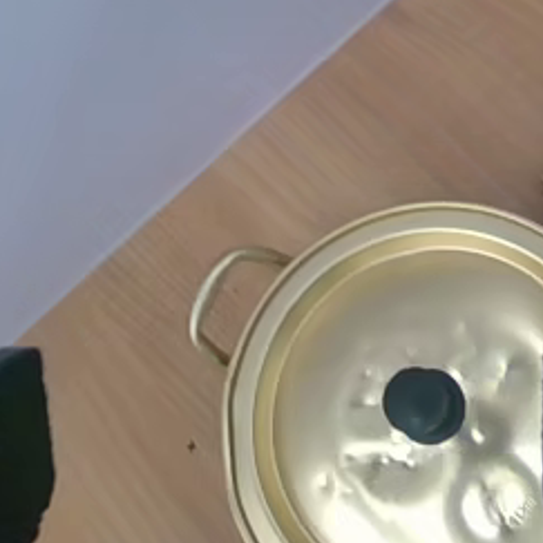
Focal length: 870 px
Input: If the fingers spread to 5 centimetres, is the black knob narrow enough for them? (Y/N)
Output: Y
Input: What camera-frame translation would place the lid seen at x=387, y=369 exactly where the black knob seen at x=423, y=401 is (left/right, up/down, forward/back)?
Output: 1.3 centimetres to the right, then 0.3 centimetres down, then 3.3 centimetres back
